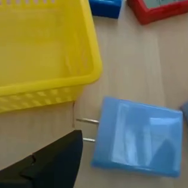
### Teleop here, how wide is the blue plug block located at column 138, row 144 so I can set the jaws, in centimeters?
5.5

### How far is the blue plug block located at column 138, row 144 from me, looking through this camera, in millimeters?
122

